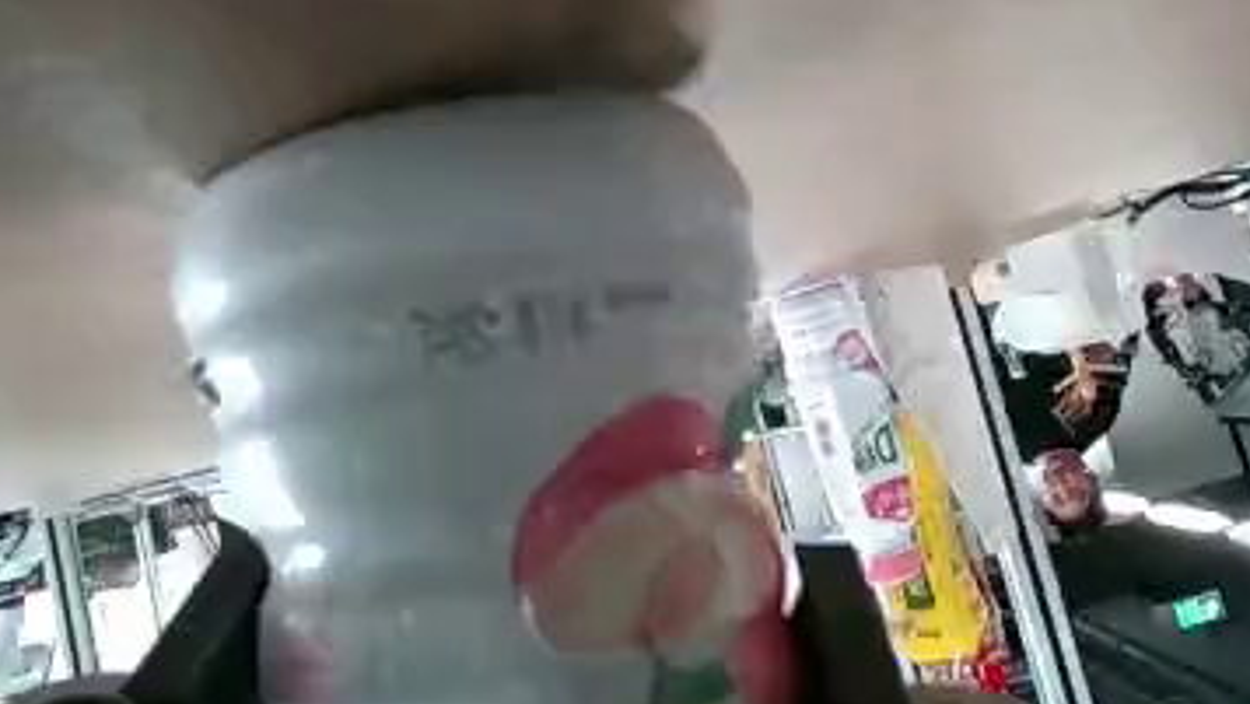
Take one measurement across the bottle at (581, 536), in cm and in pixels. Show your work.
Actual span ≈ 4.4 cm
Endpoints: (275, 569), (762, 517)
Span in pixels = √((762 - 275)² + (569 - 517)²) = 490 px
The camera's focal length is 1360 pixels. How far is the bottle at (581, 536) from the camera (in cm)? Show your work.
Depth = focal length · actual span / span in pixels = 1360 · 4.4 / 490 = 12.2 cm
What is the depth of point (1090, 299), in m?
1.084
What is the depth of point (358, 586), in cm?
11.6
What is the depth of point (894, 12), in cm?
14.4
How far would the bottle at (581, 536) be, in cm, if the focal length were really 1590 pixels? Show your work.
Depth = focal length · actual span / span in pixels = 1590 · 4.4 / 490 = 14.3 cm
